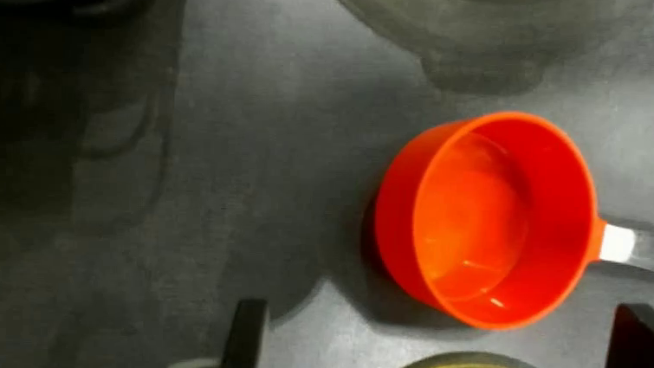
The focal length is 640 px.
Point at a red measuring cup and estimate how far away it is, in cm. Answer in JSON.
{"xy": [492, 231], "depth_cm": 25.5}
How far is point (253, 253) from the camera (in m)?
0.253
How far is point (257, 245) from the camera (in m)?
0.253
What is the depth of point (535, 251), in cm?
25.0
